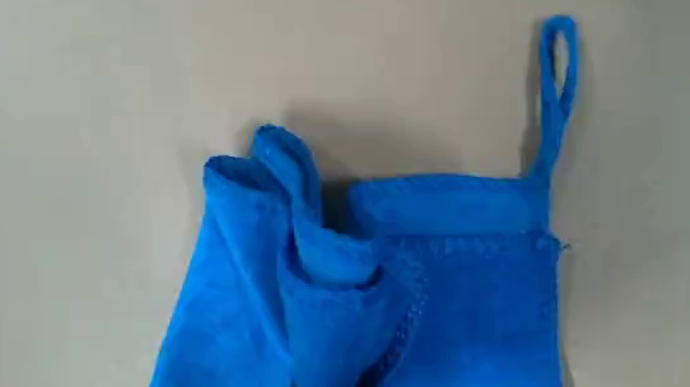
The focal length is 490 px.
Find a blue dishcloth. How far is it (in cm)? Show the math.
Pixel: (429, 297)
Endpoints: (203, 221), (558, 255)
Apparent span = sqrt((558 - 203)^2 + (255 - 221)^2) = 357 px
Physical span: about 11.0 cm
Distance = focal length * physical span / apparent span = 490 * 11.0 / 357 = 15.1 cm
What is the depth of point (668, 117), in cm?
13.6
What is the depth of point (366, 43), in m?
0.147
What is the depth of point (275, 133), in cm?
15.2
